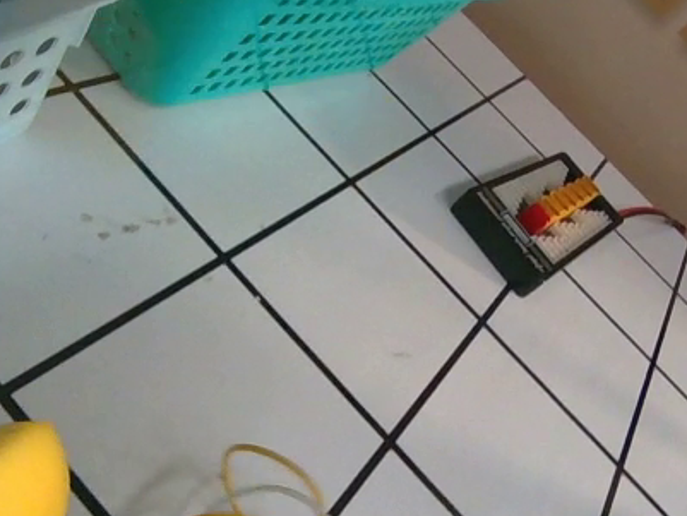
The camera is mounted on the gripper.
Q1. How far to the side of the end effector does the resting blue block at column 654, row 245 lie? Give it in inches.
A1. I'd need a view that shows the resting blue block, and this one doesn't.

